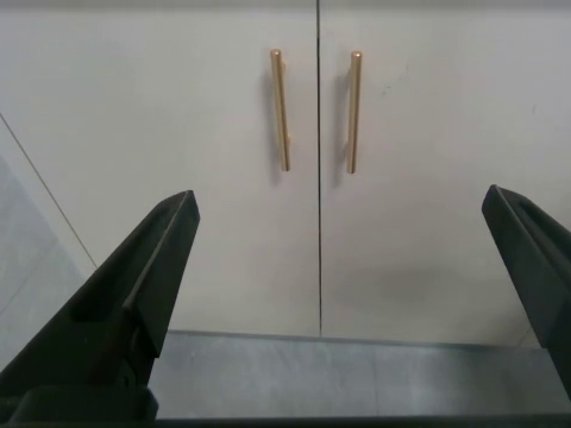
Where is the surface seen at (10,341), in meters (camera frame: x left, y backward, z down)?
(0.380, -0.560, 0.177)

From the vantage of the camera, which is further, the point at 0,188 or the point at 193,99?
the point at 0,188

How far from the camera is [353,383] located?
2.533ft

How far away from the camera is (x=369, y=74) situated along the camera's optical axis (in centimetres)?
37.6

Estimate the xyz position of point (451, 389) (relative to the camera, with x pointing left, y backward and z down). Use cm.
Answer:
(-33.2, -74.8, 35.2)

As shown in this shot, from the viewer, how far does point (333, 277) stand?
1.975 feet

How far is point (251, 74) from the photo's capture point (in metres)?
0.392

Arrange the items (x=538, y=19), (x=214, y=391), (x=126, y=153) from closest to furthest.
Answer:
(x=538, y=19)
(x=126, y=153)
(x=214, y=391)

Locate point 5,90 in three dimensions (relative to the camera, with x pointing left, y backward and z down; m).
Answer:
(0.308, -0.450, -0.136)

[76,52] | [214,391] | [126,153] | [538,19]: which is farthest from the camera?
[214,391]

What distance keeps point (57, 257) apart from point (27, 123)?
23.9 cm

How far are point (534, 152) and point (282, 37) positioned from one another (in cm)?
30.3

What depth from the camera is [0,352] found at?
0.547m

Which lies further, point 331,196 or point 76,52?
point 331,196

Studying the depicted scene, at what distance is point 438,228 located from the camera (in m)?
0.510

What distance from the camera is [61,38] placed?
39.4 cm

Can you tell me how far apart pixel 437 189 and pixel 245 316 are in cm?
41.4

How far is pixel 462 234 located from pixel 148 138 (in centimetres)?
41.9

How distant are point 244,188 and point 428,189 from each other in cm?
22.9

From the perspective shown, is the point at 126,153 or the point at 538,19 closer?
the point at 538,19

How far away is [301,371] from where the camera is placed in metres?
0.796

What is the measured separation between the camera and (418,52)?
35.6 centimetres

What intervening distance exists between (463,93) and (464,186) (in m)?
0.123
